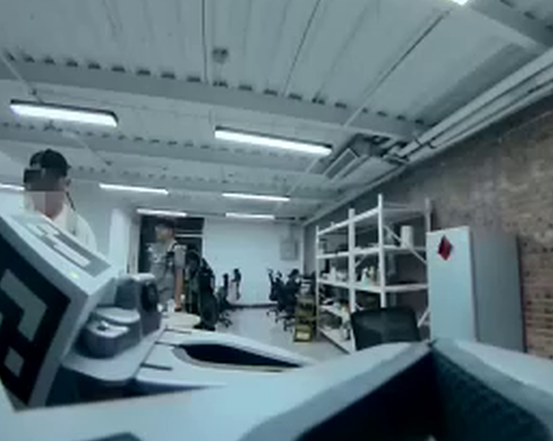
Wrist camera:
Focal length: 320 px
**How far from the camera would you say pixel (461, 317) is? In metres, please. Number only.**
1.96

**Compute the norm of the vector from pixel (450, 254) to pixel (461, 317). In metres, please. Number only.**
0.45

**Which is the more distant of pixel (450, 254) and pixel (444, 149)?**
pixel (444, 149)

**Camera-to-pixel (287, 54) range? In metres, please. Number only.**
2.46

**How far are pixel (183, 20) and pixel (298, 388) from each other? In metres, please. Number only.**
2.65

